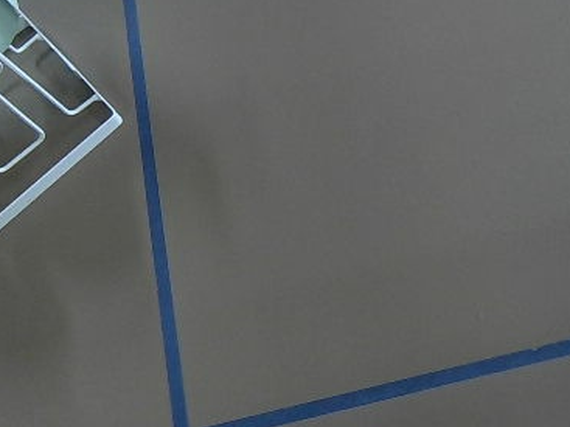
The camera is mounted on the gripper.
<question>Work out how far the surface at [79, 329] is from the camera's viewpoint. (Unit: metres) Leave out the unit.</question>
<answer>0.518</answer>
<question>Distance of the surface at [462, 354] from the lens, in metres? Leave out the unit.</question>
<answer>0.464</answer>
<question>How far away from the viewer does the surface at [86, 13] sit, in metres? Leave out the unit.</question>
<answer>0.598</answer>
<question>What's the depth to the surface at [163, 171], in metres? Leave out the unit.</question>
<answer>0.543</answer>
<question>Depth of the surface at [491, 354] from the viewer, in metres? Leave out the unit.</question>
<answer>0.460</answer>
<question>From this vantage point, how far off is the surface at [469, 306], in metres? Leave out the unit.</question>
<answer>0.472</answer>
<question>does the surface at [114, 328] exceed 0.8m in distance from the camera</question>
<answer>no</answer>
